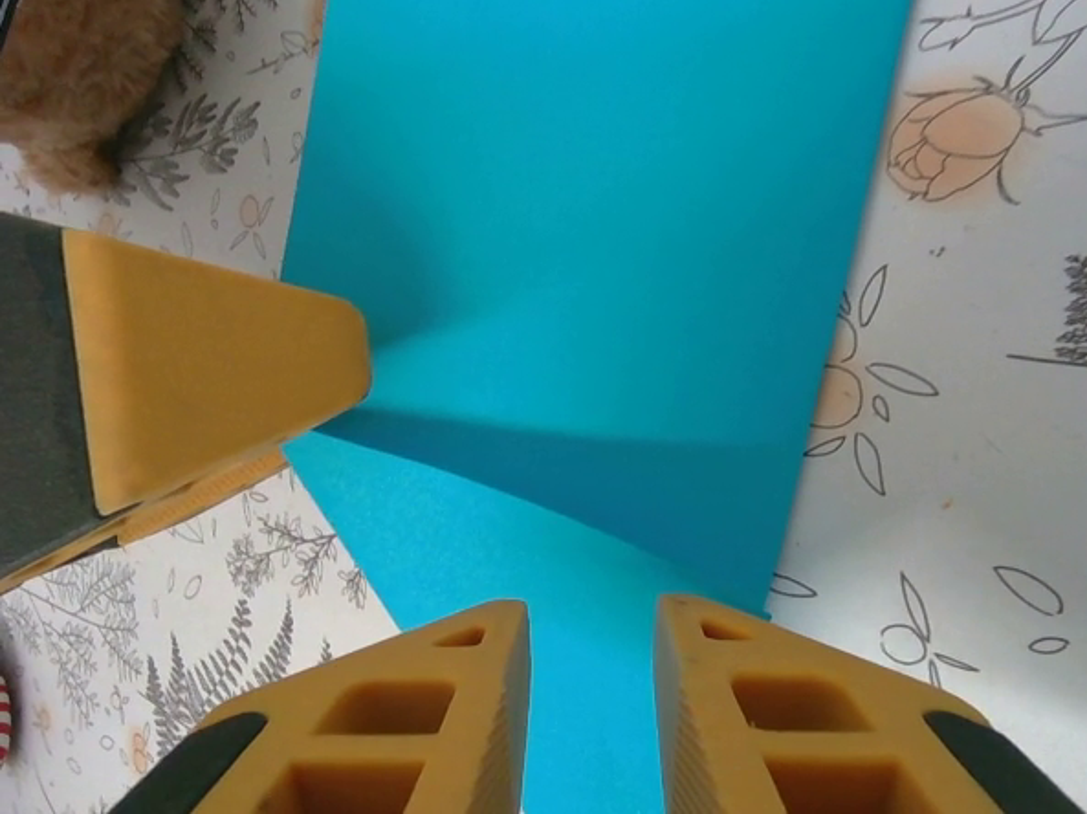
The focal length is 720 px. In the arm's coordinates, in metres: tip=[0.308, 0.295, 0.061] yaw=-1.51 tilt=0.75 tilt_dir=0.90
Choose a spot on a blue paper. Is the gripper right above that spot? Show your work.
Blue paper: pixel (592, 149)
Spot straight below the gripper: (730, 565)
Offset right in the image ≈ -0.023 m
Offset up in the image ≈ 0.078 m
Image right, in the arm's axes = (cos(yaw), sin(yaw)) = (cos(-1.51), sin(-1.51)) = (0.061, -0.998)
Image up, in the arm's axes = (-sin(yaw), cos(yaw)) = (0.998, 0.061)
Move = offset right × image right + offset up × image up = -0.023 × (0.061, -0.998) + 0.078 × (0.998, 0.061) = (0.076, 0.028) m
Target = tip + move = (0.308, 0.295) + (0.076, 0.028) = (0.384, 0.323) m
Distance to move = √(0.076² + 0.028²) = 0.081 m
Lined up (within 0.02 m)? 0.081 ≥ 0.02, so no
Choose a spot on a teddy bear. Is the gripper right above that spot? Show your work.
Teddy bear: pixel (96, 33)
Spot straight below the gripper: (730, 565)
Offset right in the image ≈ -0.171 m
Offset up in the image ≈ 0.132 m
Image right, in the arm's axes = (cos(yaw), sin(yaw)) = (cos(-1.51), sin(-1.51)) = (0.061, -0.998)
Image up, in the arm's axes = (-sin(yaw), cos(yaw)) = (0.998, 0.061)
Move = offset right × image right + offset up × image up = -0.171 × (0.061, -0.998) + 0.132 × (0.998, 0.061) = (0.121, 0.179) m
Target = tip + move = (0.308, 0.295) + (0.121, 0.179) = (0.429, 0.474) m
Distance to move = √(0.121² + 0.179²) = 0.216 m
Lined up (within 0.02 m)? 0.216 ≥ 0.02, so no
